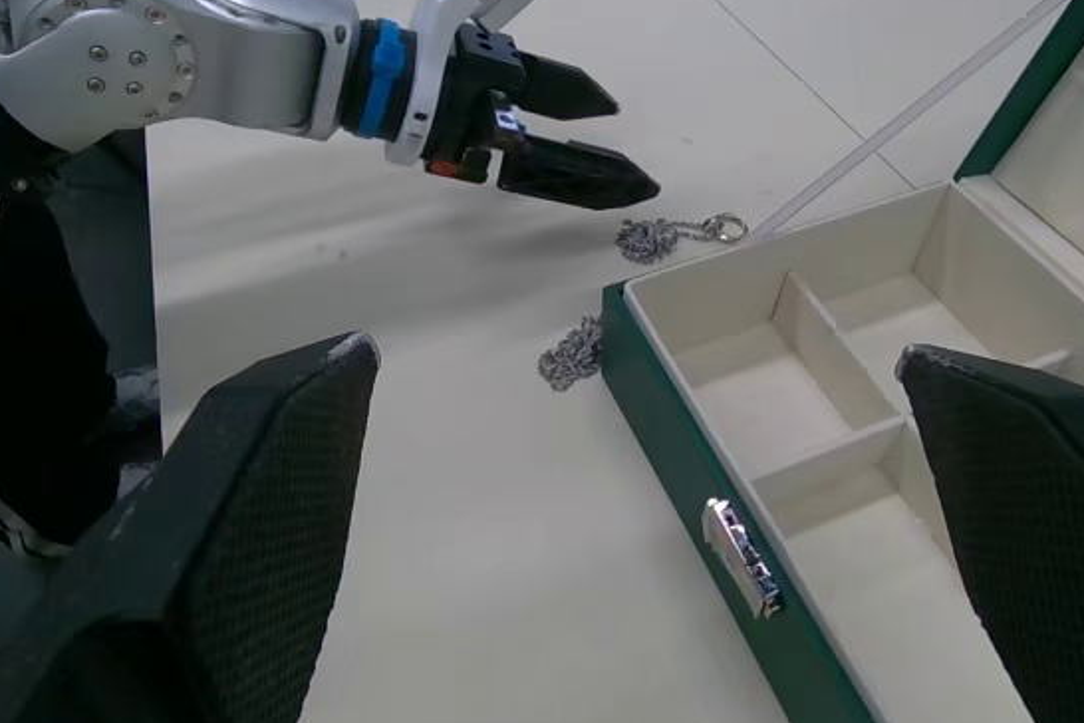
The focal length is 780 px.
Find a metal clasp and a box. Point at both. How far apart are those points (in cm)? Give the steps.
Metal clasp: at (725, 533), depth ≈ 23.6 cm
Box: at (1065, 259), depth ≈ 30.6 cm
Difference across the image ≈ 17.4 cm
Depth difference = 30.6 − 23.6 = 7.0 cm
Total distance = √(difference across the image² + depth difference²) = √(17.4² + 7.0²) = 18.8 cm
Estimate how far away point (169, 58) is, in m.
0.271
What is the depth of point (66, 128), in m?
0.275
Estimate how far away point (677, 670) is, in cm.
26.0
